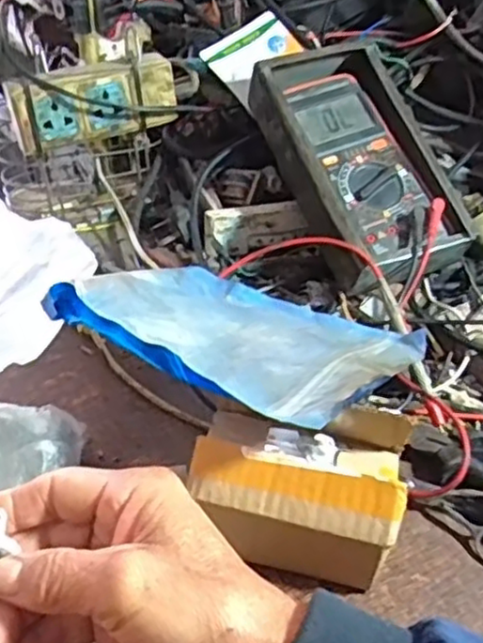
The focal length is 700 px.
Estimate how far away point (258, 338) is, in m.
0.42
